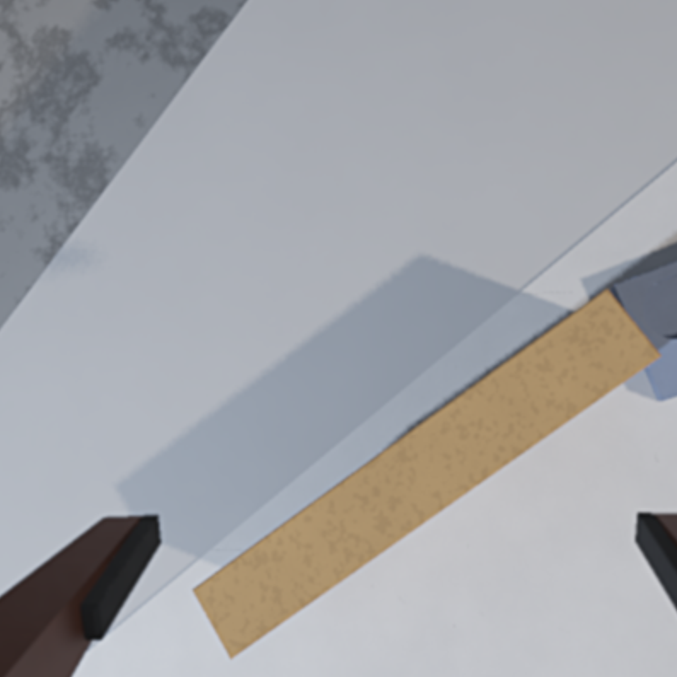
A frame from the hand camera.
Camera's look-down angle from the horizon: 71°
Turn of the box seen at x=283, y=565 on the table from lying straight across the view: 35°
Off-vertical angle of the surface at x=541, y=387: 90°
